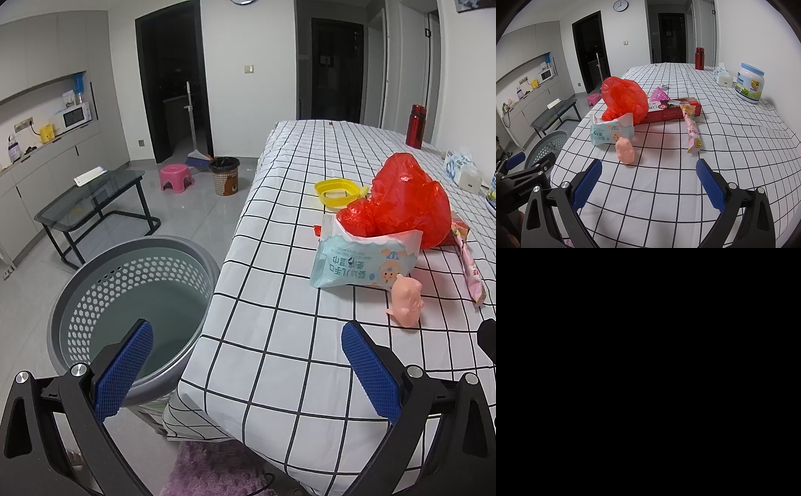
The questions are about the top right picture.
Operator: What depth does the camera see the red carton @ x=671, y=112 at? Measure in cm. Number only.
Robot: 29.2
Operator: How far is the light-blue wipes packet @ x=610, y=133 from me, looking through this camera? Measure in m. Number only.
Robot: 0.227
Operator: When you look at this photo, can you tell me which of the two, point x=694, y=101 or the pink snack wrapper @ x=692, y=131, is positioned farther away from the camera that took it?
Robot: point x=694, y=101
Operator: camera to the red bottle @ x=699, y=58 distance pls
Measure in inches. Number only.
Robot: 27.9
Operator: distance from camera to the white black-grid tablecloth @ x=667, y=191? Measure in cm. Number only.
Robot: 17.0
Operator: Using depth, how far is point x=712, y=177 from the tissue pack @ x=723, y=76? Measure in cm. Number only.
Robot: 60.4
